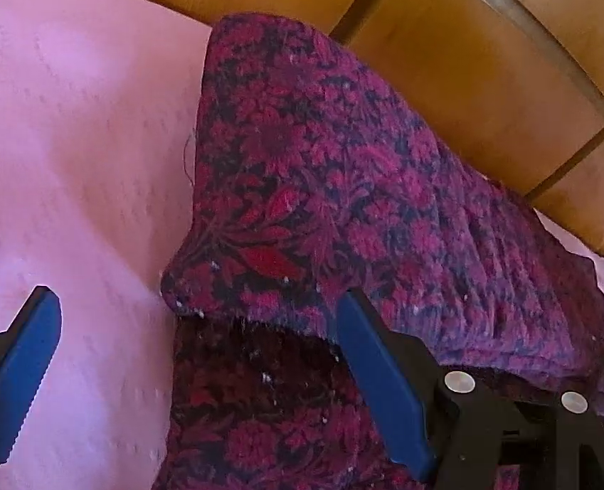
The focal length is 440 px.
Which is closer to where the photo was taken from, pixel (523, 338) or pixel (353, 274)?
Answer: Pixel (353, 274).
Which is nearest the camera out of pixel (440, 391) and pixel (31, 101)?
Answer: Pixel (440, 391).
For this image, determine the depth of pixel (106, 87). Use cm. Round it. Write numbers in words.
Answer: Twenty centimetres.
